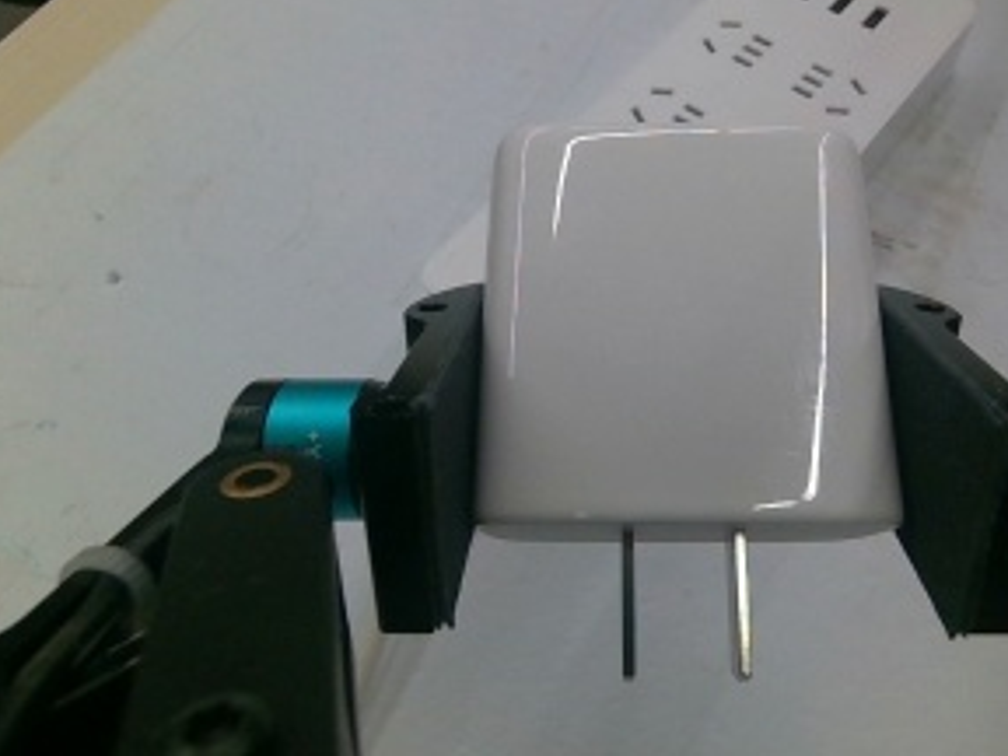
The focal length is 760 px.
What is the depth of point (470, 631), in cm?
21.5
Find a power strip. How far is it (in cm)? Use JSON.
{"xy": [813, 47], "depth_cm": 27.4}
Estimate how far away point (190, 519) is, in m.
0.07
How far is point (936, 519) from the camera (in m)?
0.08
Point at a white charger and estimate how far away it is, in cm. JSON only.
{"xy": [684, 393], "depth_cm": 9.2}
